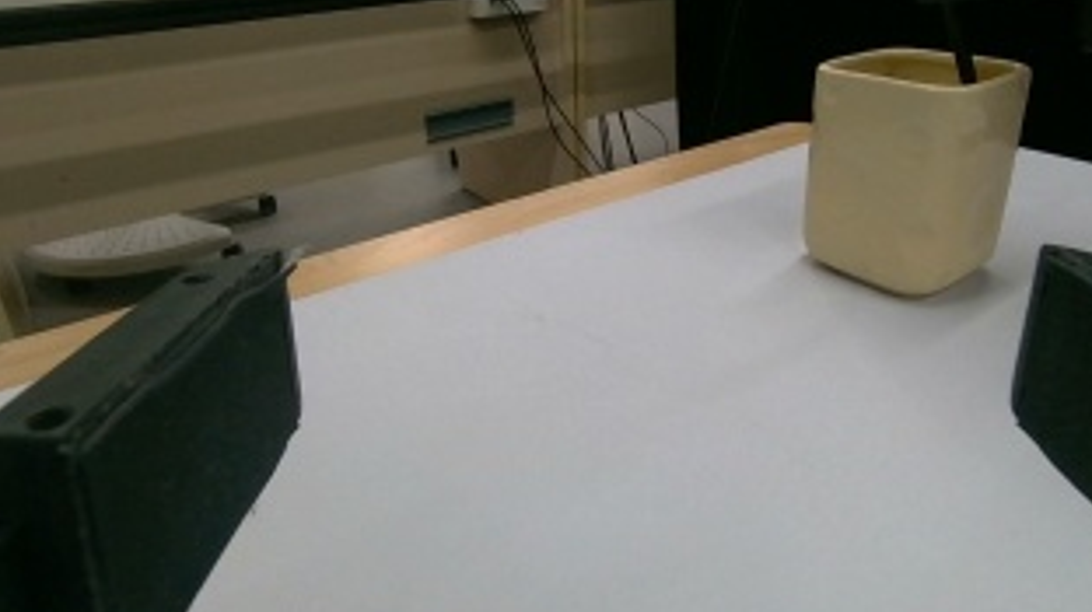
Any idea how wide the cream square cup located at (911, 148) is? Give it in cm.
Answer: Roughly 9.7 centimeters
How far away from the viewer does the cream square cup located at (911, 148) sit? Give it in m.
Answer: Roughly 0.350 meters
